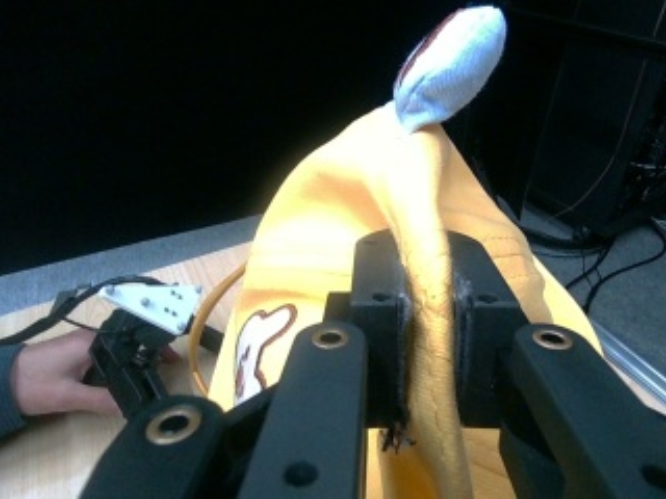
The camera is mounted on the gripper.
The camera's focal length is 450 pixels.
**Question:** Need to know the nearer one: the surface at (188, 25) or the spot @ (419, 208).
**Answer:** spot @ (419, 208)

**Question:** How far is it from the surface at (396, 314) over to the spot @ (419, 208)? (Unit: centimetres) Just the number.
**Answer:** 2.7

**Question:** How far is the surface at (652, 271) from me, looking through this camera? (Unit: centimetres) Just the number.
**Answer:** 147.3

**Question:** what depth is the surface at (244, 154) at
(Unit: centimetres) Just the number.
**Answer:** 150.7

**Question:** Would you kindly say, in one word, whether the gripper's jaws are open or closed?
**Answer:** Closed

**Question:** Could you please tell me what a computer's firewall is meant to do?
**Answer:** Block unwanted network traffic

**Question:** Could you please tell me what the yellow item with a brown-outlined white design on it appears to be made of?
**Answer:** Soft fabric

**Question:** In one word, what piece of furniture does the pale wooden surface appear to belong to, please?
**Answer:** Table

